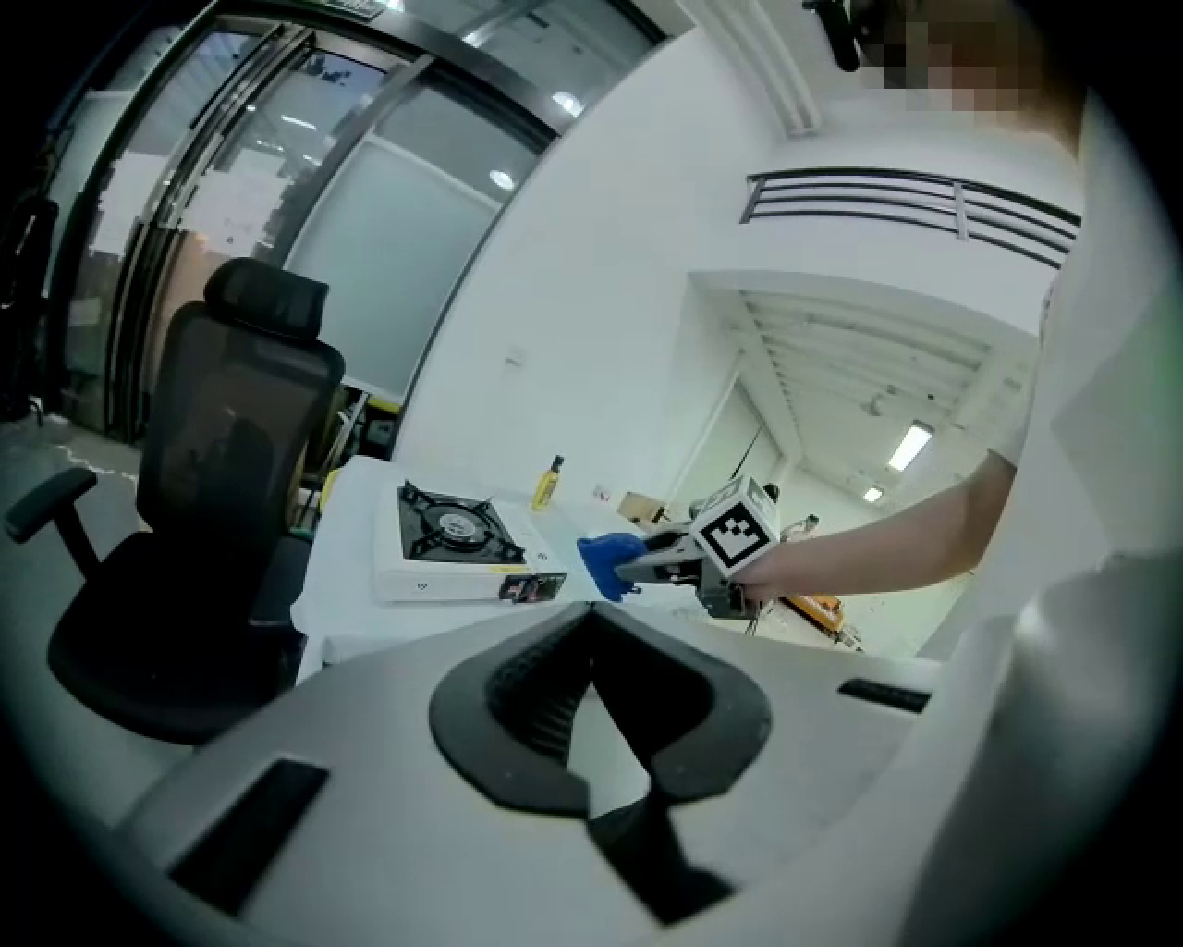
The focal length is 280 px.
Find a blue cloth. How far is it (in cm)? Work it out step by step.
Location: (610, 550)
Edges: (590, 575), (645, 547)
Span in the image = sqrt((645 - 590)^2 + (575 - 547)^2) = 62 px
Physical span ≈ 8.0 cm
Depth = focal length * physical span / span in the image = 280 * 8.0 / 62 = 36.1 cm
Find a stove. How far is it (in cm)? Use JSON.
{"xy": [440, 548], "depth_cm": 40.2}
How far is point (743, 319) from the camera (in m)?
2.076
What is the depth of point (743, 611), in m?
0.285
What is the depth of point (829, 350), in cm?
182.5
